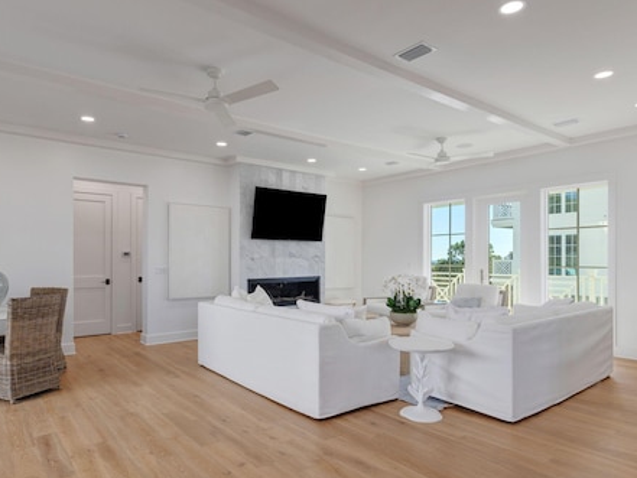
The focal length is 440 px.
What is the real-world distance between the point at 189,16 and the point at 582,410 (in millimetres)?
4330

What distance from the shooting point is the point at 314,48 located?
10.5ft

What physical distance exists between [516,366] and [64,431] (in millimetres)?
3492

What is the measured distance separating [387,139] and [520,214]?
7.87ft

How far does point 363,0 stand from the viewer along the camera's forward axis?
2.78 m

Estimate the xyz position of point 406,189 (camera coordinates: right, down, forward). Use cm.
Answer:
(165, -91, 833)

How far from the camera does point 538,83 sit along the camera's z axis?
13.6ft

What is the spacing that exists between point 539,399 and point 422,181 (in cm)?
499

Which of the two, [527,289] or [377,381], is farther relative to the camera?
[527,289]

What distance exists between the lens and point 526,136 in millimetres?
5858

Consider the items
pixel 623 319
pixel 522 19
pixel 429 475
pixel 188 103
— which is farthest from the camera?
pixel 623 319

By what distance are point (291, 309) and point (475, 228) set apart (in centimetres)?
437

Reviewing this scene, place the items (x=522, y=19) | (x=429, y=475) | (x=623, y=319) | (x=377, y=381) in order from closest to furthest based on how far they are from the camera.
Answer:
(x=429, y=475) → (x=522, y=19) → (x=377, y=381) → (x=623, y=319)

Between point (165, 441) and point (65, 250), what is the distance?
3665mm

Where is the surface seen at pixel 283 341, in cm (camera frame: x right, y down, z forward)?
(-30, 89, 371)

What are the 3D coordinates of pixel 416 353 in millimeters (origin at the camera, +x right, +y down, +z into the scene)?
(800, 940, 3567)

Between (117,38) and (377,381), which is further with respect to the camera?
(377,381)

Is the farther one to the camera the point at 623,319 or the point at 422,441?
the point at 623,319

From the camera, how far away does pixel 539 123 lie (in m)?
5.43

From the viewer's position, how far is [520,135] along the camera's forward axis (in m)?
5.82

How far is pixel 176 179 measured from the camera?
6674 mm

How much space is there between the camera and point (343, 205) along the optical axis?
8.93m

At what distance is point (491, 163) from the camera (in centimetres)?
705
